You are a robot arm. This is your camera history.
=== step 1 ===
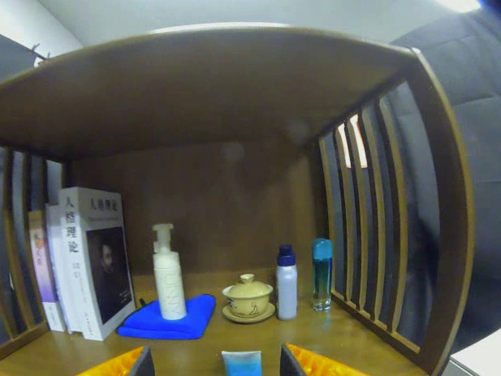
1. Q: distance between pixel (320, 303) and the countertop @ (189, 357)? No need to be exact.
10 inches.
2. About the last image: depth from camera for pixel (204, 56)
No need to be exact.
9 inches.
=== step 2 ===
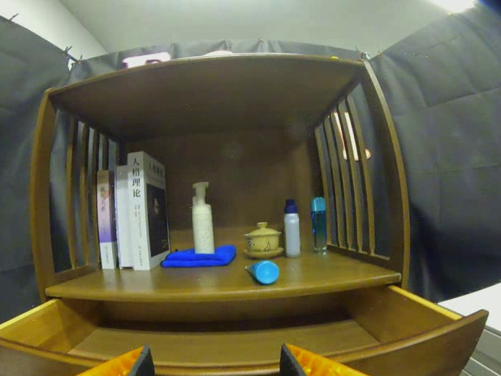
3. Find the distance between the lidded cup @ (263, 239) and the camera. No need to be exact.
21 inches.
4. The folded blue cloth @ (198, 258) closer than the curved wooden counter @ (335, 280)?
No.
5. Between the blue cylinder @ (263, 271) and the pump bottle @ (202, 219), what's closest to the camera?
The blue cylinder.
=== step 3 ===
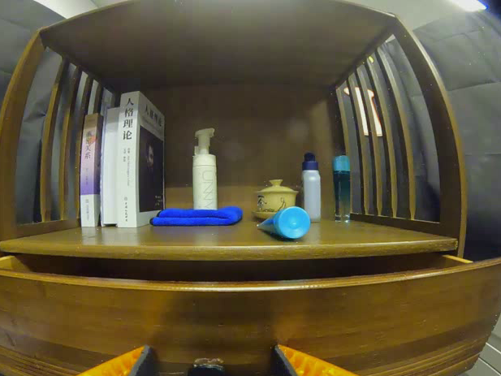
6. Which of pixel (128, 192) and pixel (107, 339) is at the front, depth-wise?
Pixel (107, 339).
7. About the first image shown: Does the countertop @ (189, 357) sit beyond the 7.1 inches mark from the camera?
Yes.
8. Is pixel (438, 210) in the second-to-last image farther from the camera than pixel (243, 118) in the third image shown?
Yes.
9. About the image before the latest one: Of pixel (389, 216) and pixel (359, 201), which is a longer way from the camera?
Pixel (359, 201).
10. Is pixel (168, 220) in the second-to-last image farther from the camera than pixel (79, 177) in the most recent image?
Yes.
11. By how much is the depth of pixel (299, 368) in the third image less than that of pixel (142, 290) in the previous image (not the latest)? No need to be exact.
8 inches.
